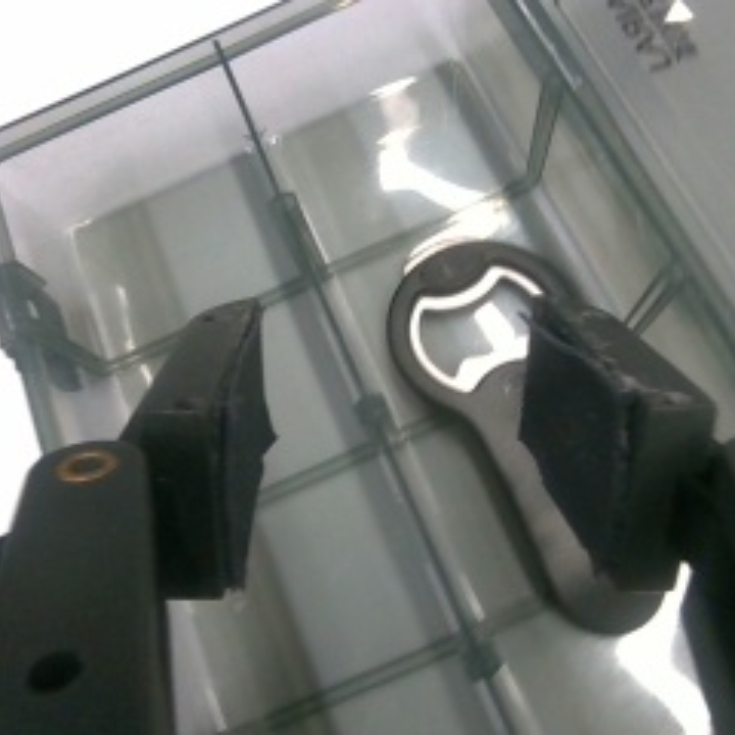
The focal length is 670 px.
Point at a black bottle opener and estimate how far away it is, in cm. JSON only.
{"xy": [454, 277], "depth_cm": 17.0}
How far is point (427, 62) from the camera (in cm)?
19.4
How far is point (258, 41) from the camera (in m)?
0.16
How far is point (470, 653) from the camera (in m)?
0.15
